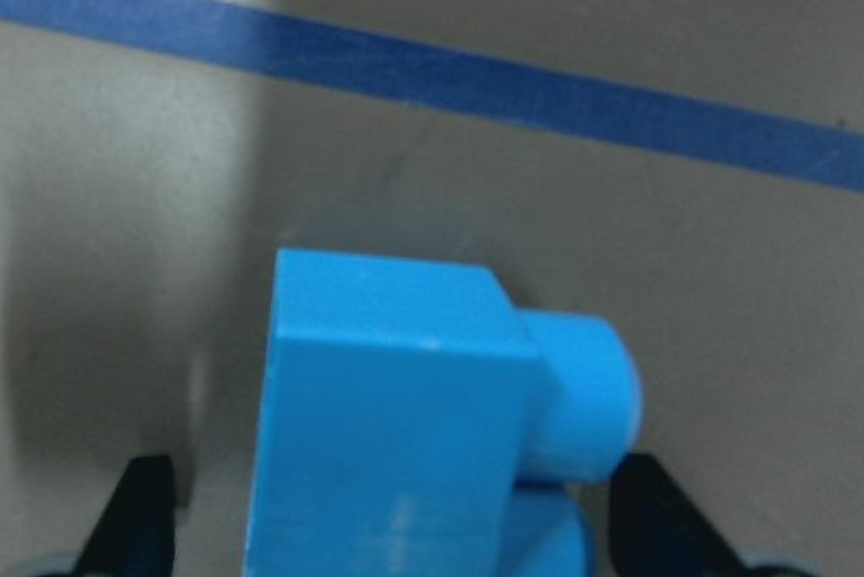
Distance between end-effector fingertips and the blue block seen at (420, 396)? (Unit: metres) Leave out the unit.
0.061
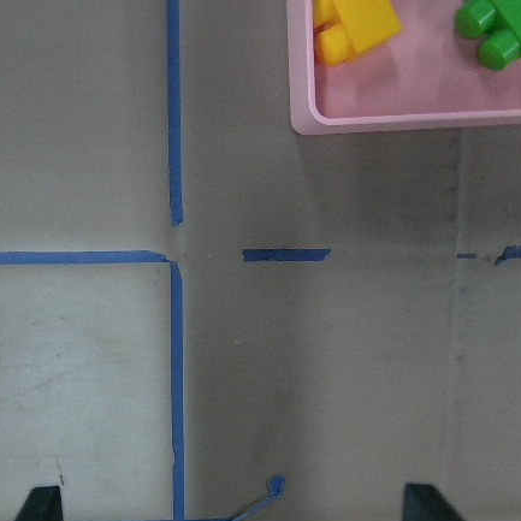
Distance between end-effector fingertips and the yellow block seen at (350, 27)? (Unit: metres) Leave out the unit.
0.377
